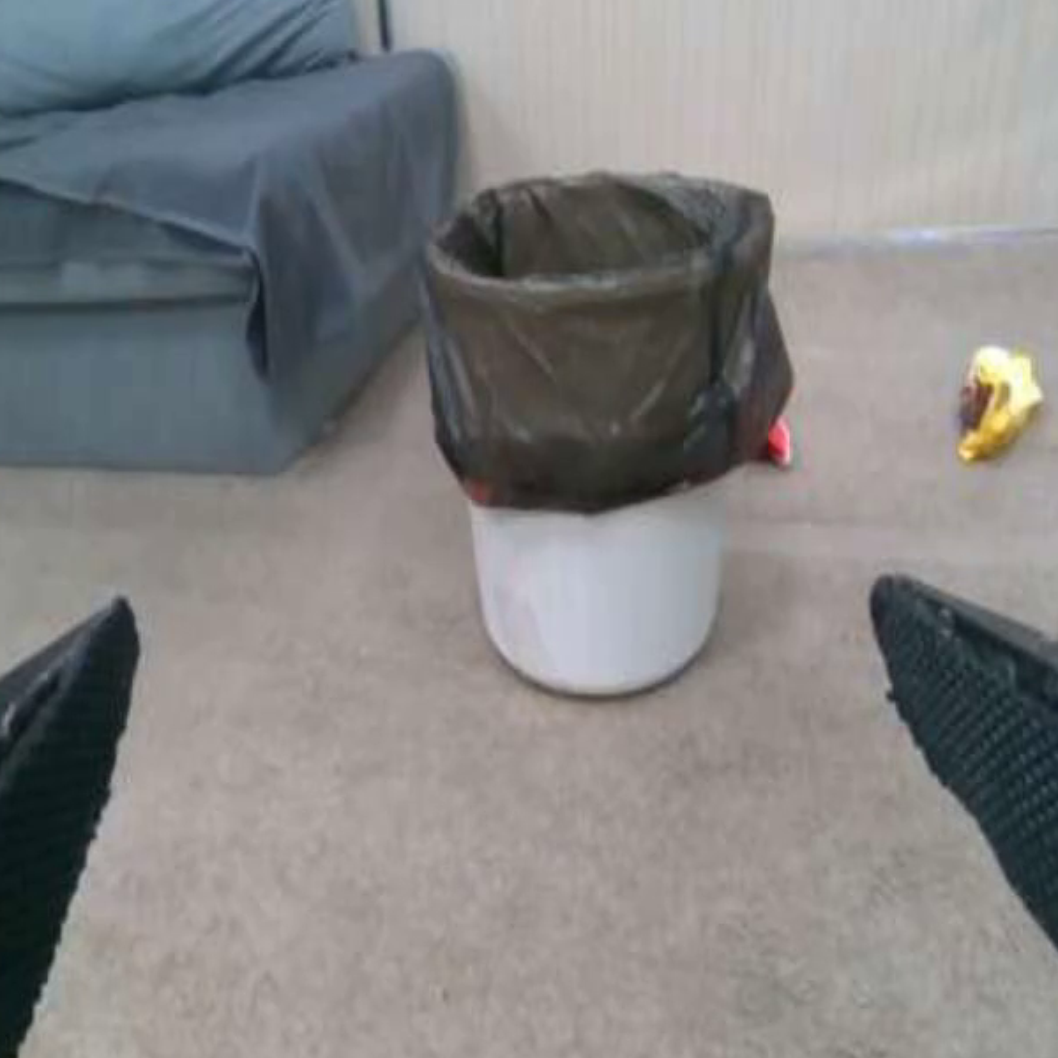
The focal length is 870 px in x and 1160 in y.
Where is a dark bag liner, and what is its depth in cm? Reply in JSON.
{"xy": [608, 355], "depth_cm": 55.6}
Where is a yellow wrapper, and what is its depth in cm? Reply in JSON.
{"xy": [1004, 391], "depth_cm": 89.9}
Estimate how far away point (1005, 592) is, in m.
0.709
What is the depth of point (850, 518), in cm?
81.8
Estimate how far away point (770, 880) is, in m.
0.526
